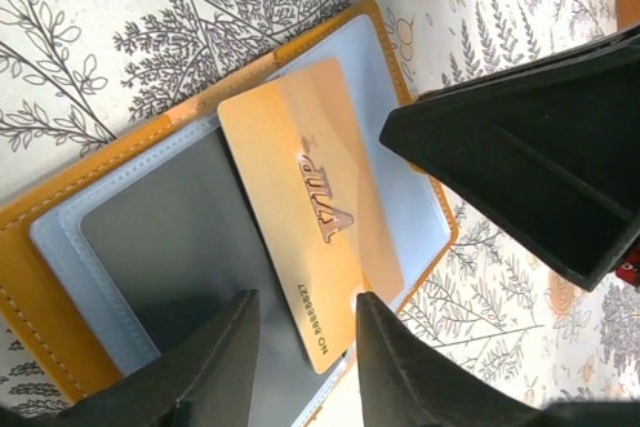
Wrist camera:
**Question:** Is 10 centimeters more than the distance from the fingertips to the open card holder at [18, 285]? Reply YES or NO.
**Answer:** YES.

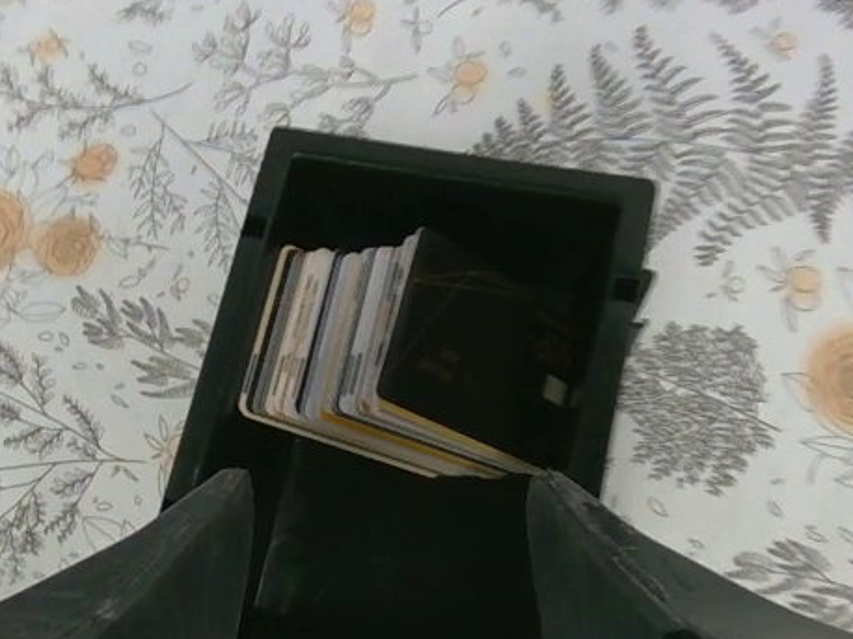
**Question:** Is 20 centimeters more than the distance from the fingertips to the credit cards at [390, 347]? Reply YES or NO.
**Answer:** YES.

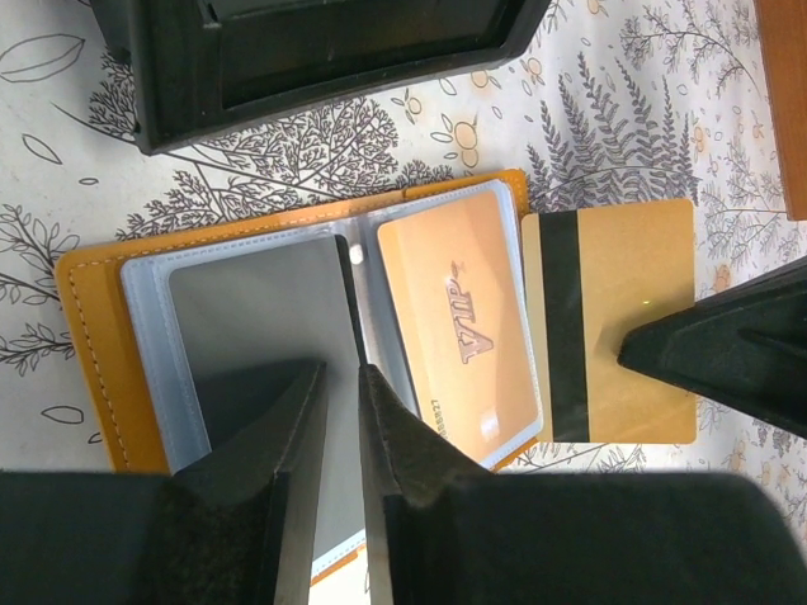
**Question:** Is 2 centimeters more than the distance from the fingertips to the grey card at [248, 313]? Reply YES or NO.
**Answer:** NO.

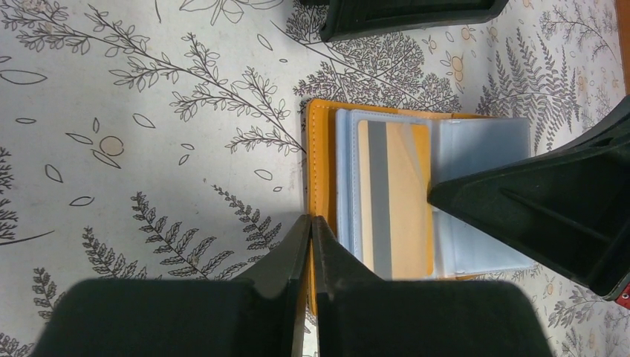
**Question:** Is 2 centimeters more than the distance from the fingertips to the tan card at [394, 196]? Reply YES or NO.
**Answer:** NO.

